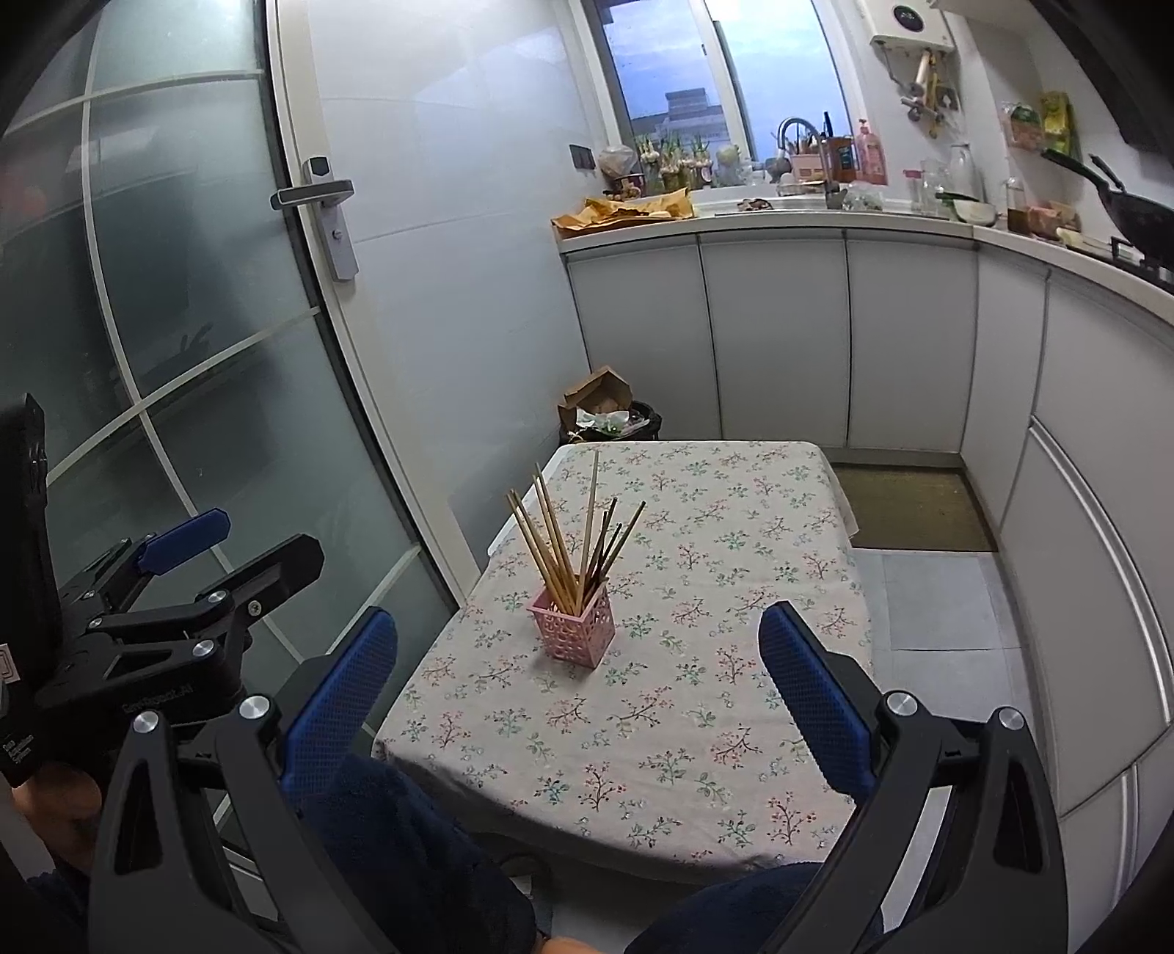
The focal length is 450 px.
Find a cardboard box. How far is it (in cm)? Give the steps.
Location: (605, 392)
Opposite edges: (558, 409), (627, 383)
Apparent size = sqrt((627 - 558)^2 + (409 - 383)^2) = 74 px
Actual size: about 21.2 cm
Depth = focal length * actual size / apparent size = 450 * 21.2 / 74 = 128.9 cm
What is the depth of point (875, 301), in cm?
94.3
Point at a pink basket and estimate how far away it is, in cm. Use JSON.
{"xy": [580, 641], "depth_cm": 53.1}
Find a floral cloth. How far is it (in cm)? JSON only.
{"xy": [674, 753], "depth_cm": 42.5}
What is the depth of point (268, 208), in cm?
36.5
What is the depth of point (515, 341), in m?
1.066
